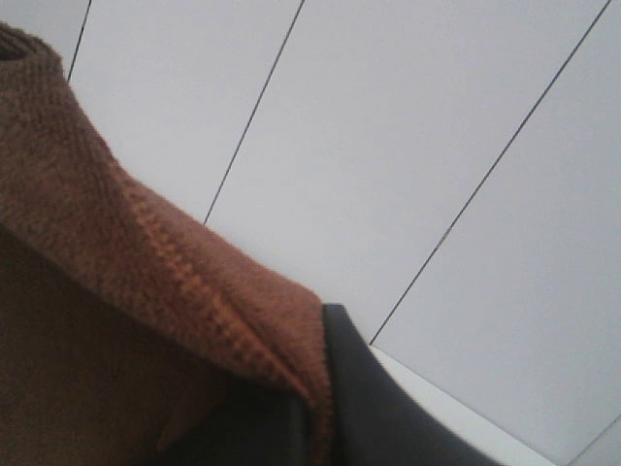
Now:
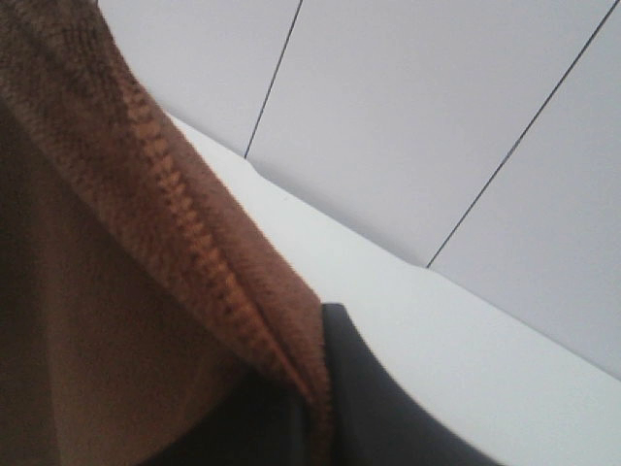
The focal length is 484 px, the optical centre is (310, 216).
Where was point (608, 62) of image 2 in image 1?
[524, 171]
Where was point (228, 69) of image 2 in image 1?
[196, 145]
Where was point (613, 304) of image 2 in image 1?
[534, 381]
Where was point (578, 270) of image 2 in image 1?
[503, 348]
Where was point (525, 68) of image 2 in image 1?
[456, 169]
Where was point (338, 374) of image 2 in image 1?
on the gripper
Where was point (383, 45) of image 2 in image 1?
[337, 138]
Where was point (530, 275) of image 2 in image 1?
[462, 350]
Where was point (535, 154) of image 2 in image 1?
[465, 243]
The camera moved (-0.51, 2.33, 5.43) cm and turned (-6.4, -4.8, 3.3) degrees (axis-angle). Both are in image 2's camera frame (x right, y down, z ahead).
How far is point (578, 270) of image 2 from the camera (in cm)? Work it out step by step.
Match in image 1: (503, 348)
Lens distortion: small
Corrected for the turn = (503, 348) rotated by (6.4, 4.8, -3.3) degrees = (553, 283)
Disparity in x = 553 - 578 = -25 px
Pixels from centre = 553 - 310 = 243 px
Depth = (focal length * move right - pixels from centre * move ahead) / disparity = (484 * (-0.51) - 243 * 5.43) / (-25) = (-246.84 - 1319.49) / (-25) = -1566.33 / (-25) = 62.7 cm
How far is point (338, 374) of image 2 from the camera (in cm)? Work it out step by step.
Match in image 1: it moves with the camera, so can't triangulate
Depth by eye: about 8.5 cm
